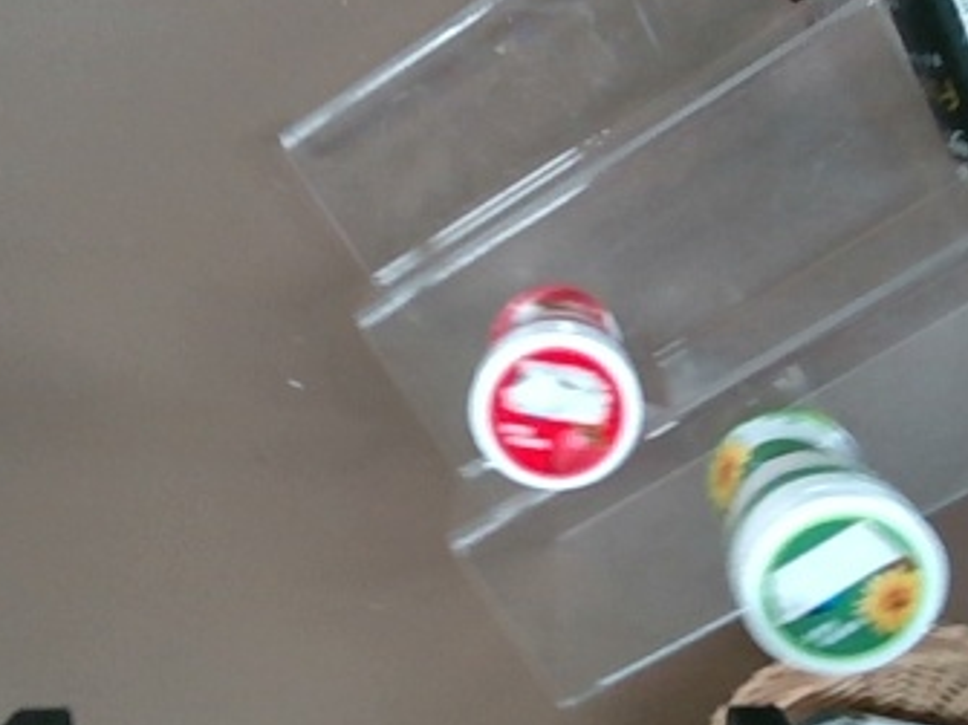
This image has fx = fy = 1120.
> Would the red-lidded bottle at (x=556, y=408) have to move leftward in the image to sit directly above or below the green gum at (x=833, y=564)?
No
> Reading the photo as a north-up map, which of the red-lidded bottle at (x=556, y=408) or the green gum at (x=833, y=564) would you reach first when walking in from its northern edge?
The red-lidded bottle
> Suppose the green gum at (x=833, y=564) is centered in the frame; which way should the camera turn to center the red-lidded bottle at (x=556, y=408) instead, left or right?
Left
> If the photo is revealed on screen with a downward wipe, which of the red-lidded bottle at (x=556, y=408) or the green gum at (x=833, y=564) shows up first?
The red-lidded bottle
